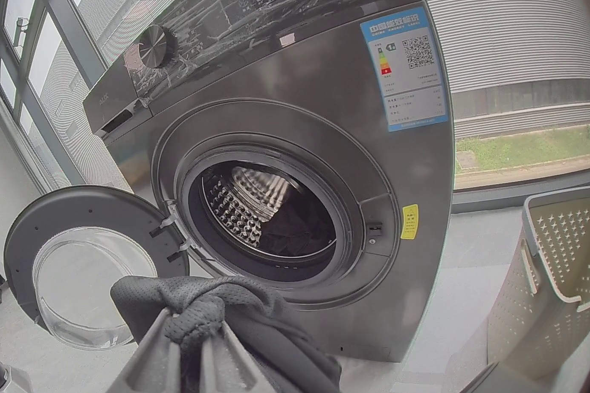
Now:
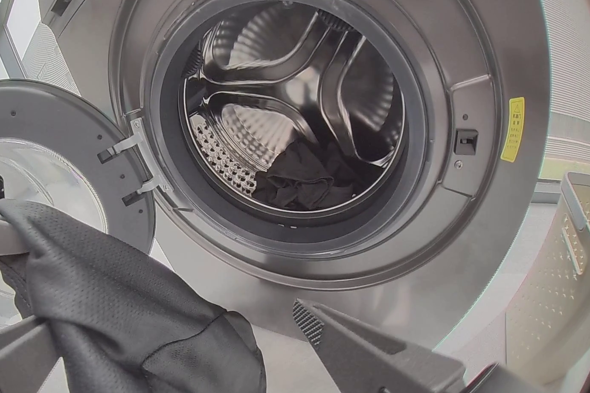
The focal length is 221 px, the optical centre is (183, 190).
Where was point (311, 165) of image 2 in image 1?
[296, 224]
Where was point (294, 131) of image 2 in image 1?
[290, 187]
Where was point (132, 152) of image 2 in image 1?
[171, 227]
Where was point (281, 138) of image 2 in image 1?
[280, 191]
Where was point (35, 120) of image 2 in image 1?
[105, 214]
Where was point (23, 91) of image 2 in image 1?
[95, 196]
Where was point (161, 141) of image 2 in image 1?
[189, 219]
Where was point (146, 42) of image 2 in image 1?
[176, 166]
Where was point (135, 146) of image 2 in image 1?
[173, 222]
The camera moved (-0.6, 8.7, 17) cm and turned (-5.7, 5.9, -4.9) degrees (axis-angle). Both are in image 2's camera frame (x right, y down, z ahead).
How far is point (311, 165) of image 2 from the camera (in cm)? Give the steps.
Match in image 1: (296, 224)
Lens distortion: too large to triangulate
Depth by eye ≈ 32.9 cm
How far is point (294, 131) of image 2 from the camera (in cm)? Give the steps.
Match in image 1: (290, 187)
Lens distortion: too large to triangulate
Depth by eye ≈ 46.1 cm
